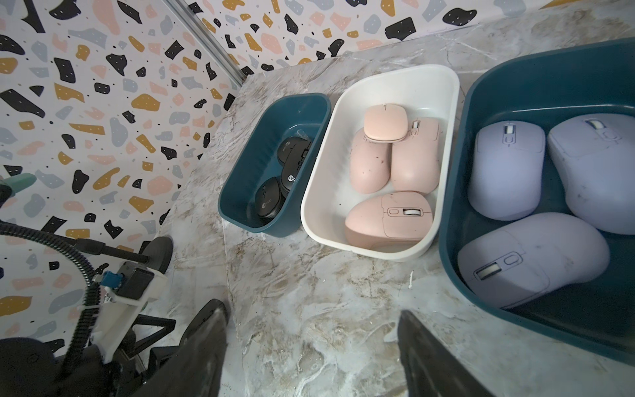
Estimate the sideways and vertical offset of the white bin at (422, 88) from the gripper's line of sight. Report lengths in inches. Number only. Use signs: + is left and up.
Answer:
-5.9, 3.0
How far forward until the jaws are level with the teal bin at (543, 88)? Report lengths in inches. Number only.
Answer:
7.9
How do I reposition the tool tip sideways and up or down so it's aimed at the teal bin at (543, 88)? Report lengths in inches. Number only. Use signs: + is left and up.
Answer:
-9.7, 3.1
Is the gripper's aim off the pink mice at (391, 219) by no more than 2 inches? Return a boolean.
Answer:
False
